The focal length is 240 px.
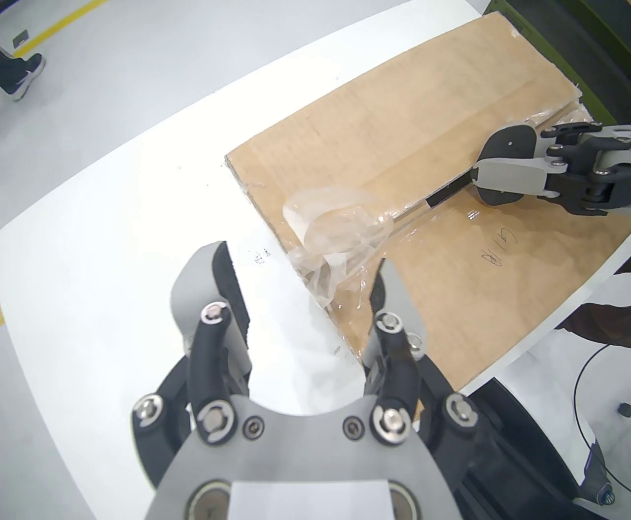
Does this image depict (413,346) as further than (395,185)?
No

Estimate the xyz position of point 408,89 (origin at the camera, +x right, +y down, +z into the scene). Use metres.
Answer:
(0.088, -0.149, 0.196)

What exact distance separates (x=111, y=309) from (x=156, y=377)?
120mm

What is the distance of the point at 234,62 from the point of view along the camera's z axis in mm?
1102

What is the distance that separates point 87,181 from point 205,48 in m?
1.223

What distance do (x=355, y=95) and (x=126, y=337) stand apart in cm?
41.2

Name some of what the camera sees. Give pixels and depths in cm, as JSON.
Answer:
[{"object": "box", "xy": [460, 295], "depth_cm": 17.6}]

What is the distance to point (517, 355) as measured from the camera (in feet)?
1.041

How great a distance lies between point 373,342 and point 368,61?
0.477 metres

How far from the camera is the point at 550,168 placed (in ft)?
0.448

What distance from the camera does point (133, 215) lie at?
35.1 centimetres

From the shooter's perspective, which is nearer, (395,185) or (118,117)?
(395,185)

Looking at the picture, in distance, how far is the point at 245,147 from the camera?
0.189 m

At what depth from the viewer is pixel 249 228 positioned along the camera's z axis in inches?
13.57

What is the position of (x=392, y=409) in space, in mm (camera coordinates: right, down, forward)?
(23, 38, 60)

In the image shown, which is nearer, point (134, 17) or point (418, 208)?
point (418, 208)

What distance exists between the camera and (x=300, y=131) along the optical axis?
19.1cm

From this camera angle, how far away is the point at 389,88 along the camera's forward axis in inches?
7.72
